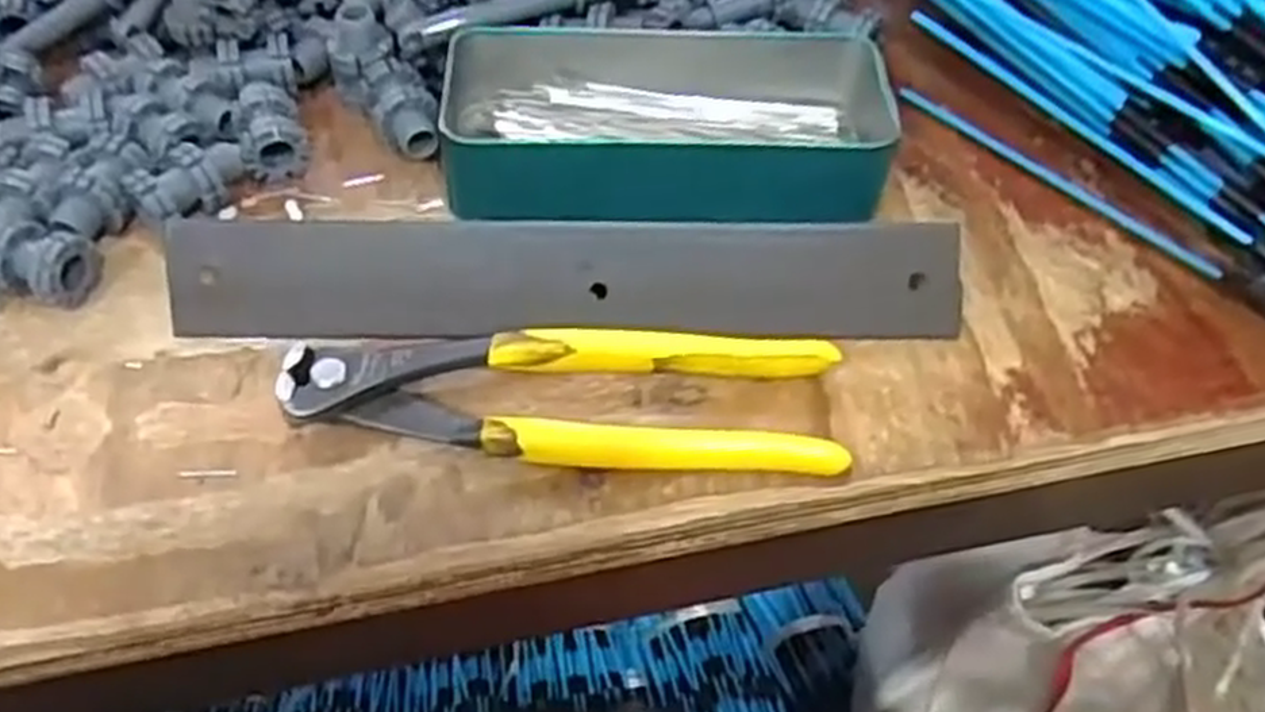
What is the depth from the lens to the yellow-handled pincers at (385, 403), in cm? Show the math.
Edge pixels: (285, 354), (836, 365)
True span across the line of sight ~ 16.5 cm
Span in the image = sqrt((836 - 285)**2 + (365 - 354)**2) = 551 px
Focal length ~ 1050 px
Distance = focal length * true span / span in the image = 1050 * 16.5 / 551 = 31.4 cm
